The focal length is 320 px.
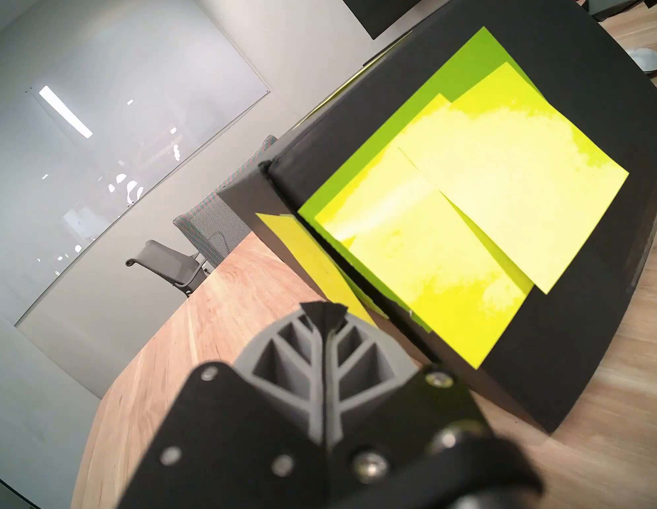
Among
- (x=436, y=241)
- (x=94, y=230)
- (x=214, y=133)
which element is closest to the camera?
(x=436, y=241)

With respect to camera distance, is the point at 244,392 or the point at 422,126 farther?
the point at 422,126

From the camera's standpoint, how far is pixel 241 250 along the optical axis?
819 mm

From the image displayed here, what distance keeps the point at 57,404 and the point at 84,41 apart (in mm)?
2600

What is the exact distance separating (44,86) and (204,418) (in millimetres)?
3058

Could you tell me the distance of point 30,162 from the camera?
1935 millimetres

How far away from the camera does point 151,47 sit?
7.193 feet

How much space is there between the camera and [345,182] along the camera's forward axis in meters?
0.114

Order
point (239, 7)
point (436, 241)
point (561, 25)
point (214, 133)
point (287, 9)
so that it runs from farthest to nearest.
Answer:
1. point (214, 133)
2. point (239, 7)
3. point (287, 9)
4. point (561, 25)
5. point (436, 241)

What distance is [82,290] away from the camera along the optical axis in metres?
2.205

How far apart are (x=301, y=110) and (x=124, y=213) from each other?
162.6cm

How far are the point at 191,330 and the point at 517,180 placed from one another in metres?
0.613

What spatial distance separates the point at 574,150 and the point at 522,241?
0.054 metres

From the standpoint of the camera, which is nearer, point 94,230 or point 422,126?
point 422,126

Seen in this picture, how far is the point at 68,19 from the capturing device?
1.881 m

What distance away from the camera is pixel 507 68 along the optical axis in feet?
0.430

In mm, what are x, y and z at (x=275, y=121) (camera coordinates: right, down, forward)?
(-458, -1157, 2685)

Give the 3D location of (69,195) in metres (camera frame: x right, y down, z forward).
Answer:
(-1.900, -0.401, 2.091)

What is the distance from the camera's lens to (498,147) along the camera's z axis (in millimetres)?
120

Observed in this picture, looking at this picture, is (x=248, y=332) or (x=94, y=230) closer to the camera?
(x=248, y=332)

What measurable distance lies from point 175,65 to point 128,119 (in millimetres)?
581

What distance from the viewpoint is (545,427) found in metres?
0.115

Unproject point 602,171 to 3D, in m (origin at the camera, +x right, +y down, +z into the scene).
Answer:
(0.117, -0.034, 0.120)
